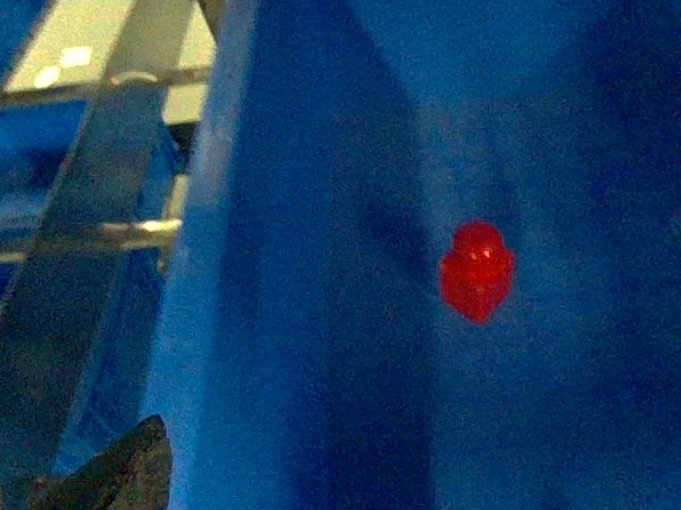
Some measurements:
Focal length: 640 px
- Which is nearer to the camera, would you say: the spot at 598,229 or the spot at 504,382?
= spot at 504,382
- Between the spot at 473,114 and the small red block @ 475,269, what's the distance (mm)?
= 190
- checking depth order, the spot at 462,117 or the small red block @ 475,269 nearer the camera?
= small red block @ 475,269
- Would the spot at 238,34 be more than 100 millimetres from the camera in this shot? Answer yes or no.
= Yes
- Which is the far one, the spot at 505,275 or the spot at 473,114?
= spot at 473,114
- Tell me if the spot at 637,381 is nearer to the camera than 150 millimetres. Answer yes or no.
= No
